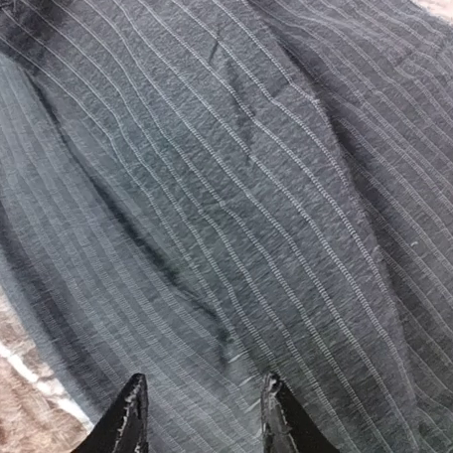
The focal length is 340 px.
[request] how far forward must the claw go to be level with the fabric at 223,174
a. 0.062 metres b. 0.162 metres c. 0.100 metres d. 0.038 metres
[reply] c
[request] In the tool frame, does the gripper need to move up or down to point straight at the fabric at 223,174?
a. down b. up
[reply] b
